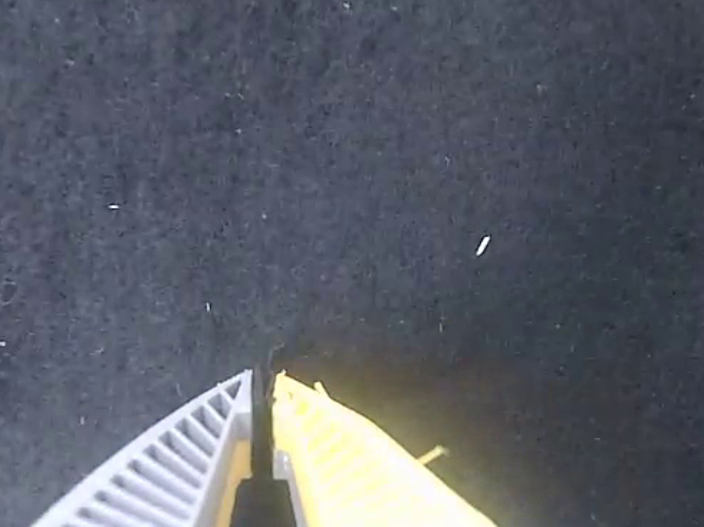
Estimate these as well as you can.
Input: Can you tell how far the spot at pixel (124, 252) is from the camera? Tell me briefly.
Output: That's 13.5 cm.
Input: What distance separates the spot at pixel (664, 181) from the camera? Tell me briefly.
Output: Its depth is about 14.0 cm.
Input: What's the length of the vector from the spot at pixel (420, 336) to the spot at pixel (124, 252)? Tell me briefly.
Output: Straight line: 6.4 cm.
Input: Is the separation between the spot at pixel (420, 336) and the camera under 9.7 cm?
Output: No
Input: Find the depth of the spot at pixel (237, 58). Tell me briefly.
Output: That's 13.8 cm.
